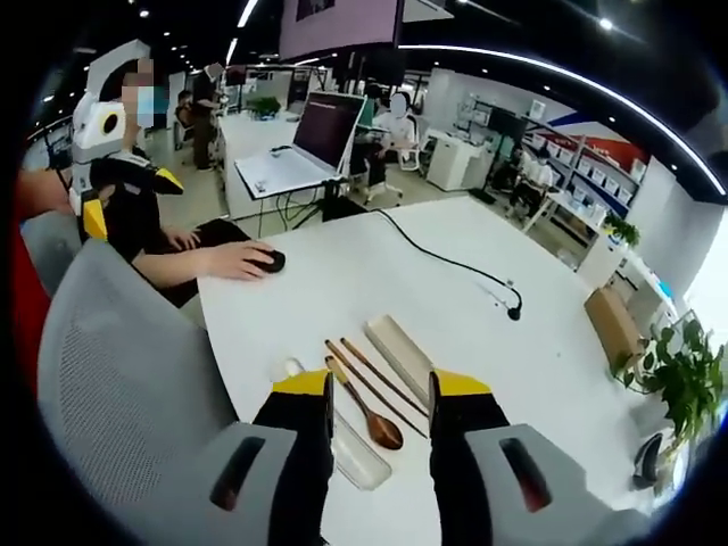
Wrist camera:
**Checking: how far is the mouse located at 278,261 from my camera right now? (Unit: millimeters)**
Around 500 mm.

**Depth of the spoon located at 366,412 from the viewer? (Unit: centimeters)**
31.1 cm, roughly.

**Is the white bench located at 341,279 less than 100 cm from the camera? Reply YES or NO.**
YES

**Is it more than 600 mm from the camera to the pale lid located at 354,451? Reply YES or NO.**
NO

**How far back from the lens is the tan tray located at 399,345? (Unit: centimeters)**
Roughly 41.3 cm from the viewpoint.

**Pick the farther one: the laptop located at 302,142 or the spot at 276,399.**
The laptop located at 302,142 is further.

